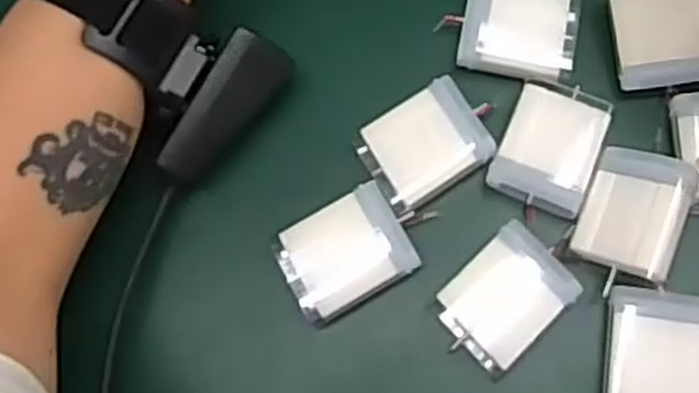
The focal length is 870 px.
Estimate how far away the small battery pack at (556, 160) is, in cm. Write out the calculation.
Edges: (571, 95), (528, 205)
True size ~ 5.1 cm
Size in pixels = sqrt((571 - 528)**2 + (205 - 95)**2) = 118 px
Distance = focal length * true size / size in pixels = 870 * 5.1 / 118 = 37.6 cm
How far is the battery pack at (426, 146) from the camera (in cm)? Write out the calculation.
Edges: (374, 177), (475, 110)
True size ~ 5.3 cm
Size in pixels = sqrt((475 - 374)**2 + (177 - 110)**2) = 121 px
Distance = focal length * true size / size in pixels = 870 * 5.3 / 121 = 38.1 cm
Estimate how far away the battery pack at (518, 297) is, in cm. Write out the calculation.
Edges: (550, 249), (457, 346)
True size ~ 5.5 cm
Size in pixels = sqrt((550 - 457)**2 + (346 - 249)**2) = 134 px
Distance = focal length * true size / size in pixels = 870 * 5.5 / 134 = 35.7 cm
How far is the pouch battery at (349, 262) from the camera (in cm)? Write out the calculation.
Edges: (291, 290), (402, 224)
True size ~ 5.5 cm
Size in pixels = sqrt((402 - 291)**2 + (290 - 224)**2) = 129 px
Distance = focal length * true size / size in pixels = 870 * 5.5 / 129 = 37.1 cm
